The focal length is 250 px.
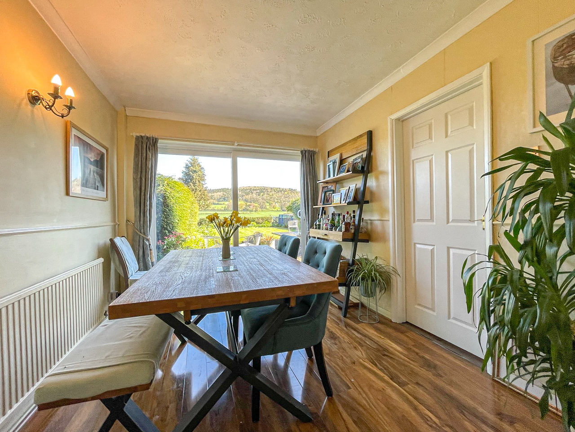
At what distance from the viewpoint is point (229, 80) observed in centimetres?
264

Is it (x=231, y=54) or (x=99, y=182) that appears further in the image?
(x=99, y=182)

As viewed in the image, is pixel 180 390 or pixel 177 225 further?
pixel 177 225

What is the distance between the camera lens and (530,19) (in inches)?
60.5

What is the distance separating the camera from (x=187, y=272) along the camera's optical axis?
162 cm

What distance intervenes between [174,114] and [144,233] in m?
1.64

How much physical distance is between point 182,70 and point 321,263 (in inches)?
88.7

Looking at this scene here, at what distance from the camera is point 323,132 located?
4.09m

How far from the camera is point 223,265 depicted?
178 centimetres

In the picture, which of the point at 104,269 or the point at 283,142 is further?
the point at 283,142

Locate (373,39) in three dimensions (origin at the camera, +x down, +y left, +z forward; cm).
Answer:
(-143, -70, 206)

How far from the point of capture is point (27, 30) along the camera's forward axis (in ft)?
5.20

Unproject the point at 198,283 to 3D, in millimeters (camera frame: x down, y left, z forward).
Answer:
(356, 472, 1340)

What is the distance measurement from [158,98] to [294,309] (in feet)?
9.47

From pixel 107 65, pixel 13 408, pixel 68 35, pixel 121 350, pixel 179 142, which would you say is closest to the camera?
pixel 121 350

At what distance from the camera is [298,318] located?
58.9 inches

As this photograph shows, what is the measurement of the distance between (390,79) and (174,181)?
3.03m

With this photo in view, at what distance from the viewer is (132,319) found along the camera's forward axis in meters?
1.48

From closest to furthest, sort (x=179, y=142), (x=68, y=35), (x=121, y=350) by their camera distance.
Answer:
1. (x=121, y=350)
2. (x=68, y=35)
3. (x=179, y=142)

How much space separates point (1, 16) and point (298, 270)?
7.11 ft

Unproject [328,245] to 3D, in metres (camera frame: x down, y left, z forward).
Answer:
(0.20, -0.28, 1.74)

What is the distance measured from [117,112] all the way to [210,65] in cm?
167

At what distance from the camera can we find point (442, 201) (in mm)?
2229
